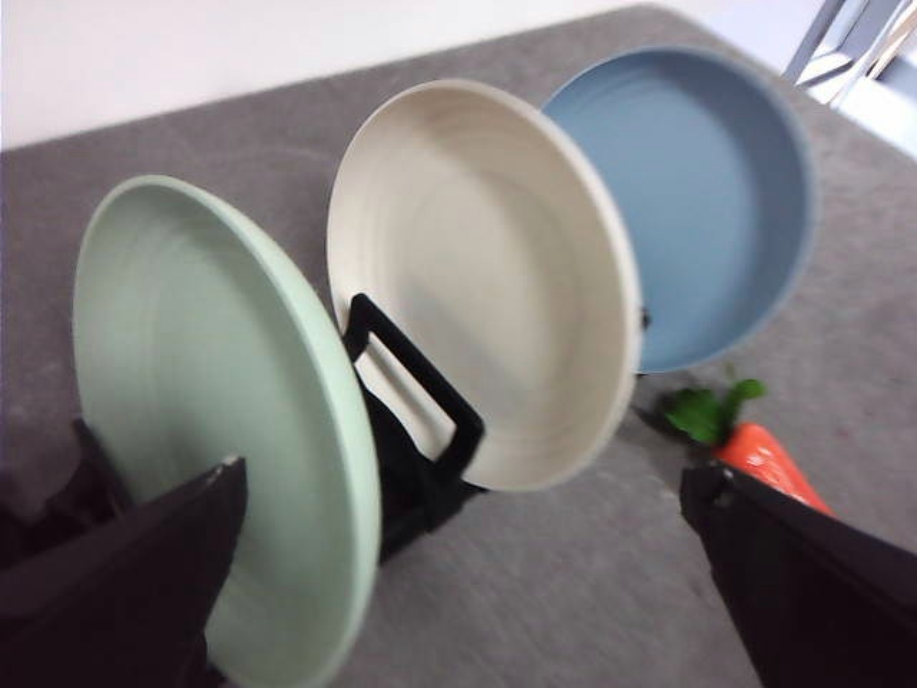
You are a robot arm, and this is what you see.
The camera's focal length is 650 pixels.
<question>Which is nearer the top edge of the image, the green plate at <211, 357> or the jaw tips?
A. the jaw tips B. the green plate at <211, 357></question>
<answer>B. the green plate at <211, 357></answer>
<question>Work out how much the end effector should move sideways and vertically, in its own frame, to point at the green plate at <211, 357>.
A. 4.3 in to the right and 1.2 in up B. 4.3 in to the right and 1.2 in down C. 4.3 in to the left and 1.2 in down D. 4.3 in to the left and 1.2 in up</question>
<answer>C. 4.3 in to the left and 1.2 in down</answer>
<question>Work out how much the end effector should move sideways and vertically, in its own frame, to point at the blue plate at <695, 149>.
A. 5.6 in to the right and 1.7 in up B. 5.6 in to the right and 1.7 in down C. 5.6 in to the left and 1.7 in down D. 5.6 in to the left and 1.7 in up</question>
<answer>A. 5.6 in to the right and 1.7 in up</answer>
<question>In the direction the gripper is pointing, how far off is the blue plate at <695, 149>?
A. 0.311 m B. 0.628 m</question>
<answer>A. 0.311 m</answer>
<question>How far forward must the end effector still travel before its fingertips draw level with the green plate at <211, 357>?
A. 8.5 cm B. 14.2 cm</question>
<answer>B. 14.2 cm</answer>
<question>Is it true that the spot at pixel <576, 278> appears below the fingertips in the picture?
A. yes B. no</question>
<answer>B. no</answer>
